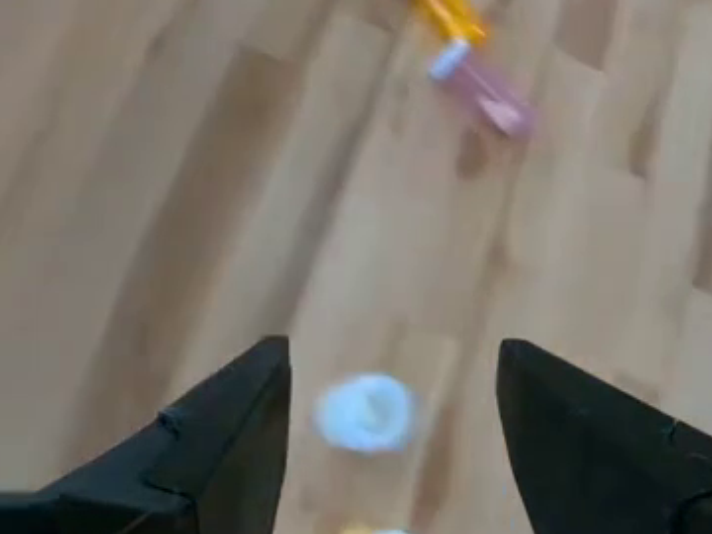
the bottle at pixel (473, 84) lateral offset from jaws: 6.6 centimeters right
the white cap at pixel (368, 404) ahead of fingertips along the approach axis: 15.1 centimeters
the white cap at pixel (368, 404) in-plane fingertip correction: 0.1 centimeters left, then 10.4 centimeters down
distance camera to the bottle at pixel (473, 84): 39.4 centimeters
